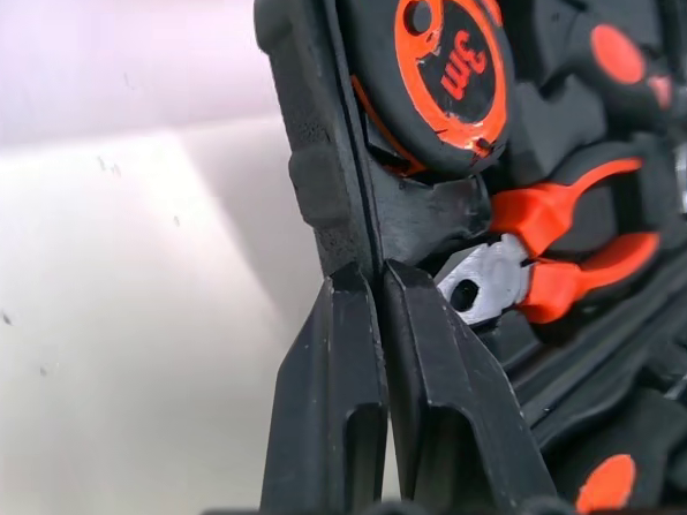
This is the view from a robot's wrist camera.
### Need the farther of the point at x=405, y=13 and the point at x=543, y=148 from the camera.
point at x=543, y=148

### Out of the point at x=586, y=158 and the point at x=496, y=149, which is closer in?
point at x=496, y=149

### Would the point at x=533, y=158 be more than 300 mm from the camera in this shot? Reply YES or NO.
NO

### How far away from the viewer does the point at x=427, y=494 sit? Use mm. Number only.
67

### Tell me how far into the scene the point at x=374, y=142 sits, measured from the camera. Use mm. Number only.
100

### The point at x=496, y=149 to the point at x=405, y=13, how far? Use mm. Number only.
40

